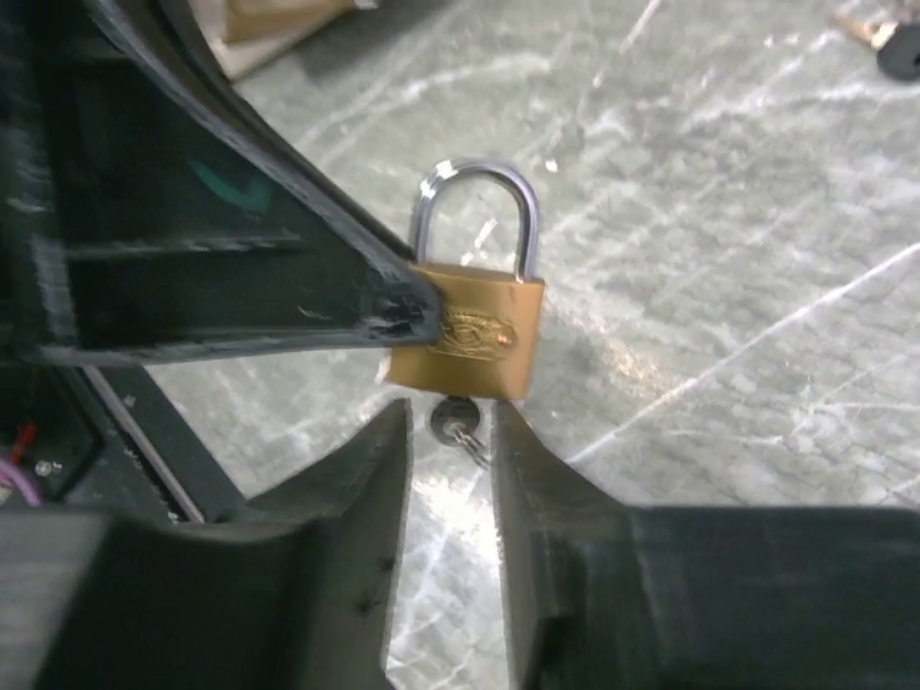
How far are the pincers' tips from the key at (893, 39)? Answer in centimeters. Just the number. -> 26.6
How far are the pincers' tips from the brass padlock at (480, 358)? Answer in centimeters. Just the number. -> 2.0
